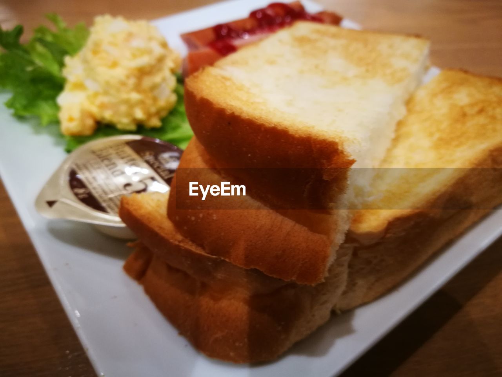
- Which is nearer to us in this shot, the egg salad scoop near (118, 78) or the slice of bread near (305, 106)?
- The slice of bread is closer.
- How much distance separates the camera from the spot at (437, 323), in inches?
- Its depth is about 7 inches.
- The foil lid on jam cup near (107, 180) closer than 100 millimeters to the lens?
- No.
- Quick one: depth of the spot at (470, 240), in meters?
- It's roughly 0.19 meters from the lens.
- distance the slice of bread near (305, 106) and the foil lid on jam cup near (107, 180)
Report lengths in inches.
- That's roughly 3 inches.
